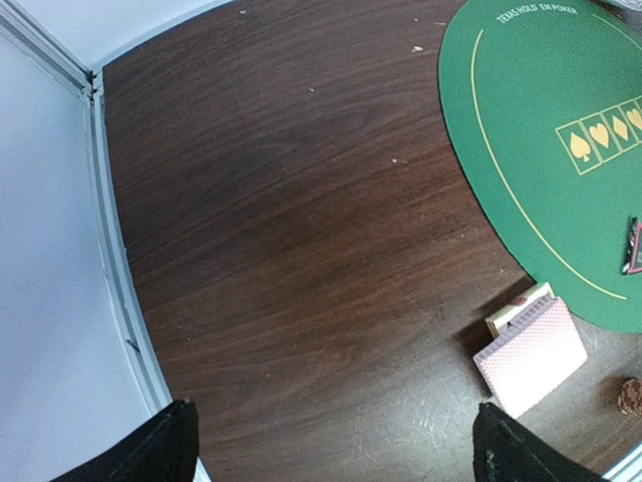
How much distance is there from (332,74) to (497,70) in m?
0.181

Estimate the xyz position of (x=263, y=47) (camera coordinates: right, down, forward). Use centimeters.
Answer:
(-7.3, -22.4, 32.3)

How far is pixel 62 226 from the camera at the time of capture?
0.914ft

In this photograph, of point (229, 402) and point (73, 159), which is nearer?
point (229, 402)

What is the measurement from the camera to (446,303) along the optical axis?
27.7cm

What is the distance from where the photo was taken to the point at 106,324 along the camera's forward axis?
29.8cm

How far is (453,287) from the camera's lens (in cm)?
27.8

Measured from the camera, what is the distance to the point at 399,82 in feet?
1.008

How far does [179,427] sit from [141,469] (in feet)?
0.074

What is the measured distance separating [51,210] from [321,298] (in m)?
0.294

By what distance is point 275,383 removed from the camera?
276 mm

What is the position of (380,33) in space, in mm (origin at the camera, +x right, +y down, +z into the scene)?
(57, -240, 318)

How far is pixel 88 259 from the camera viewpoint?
1.017 ft

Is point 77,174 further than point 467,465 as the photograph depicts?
Yes

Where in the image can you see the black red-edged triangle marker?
[633, 246]

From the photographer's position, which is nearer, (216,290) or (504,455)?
(504,455)

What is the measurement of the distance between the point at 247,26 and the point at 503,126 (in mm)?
306

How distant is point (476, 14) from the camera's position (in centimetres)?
31.5
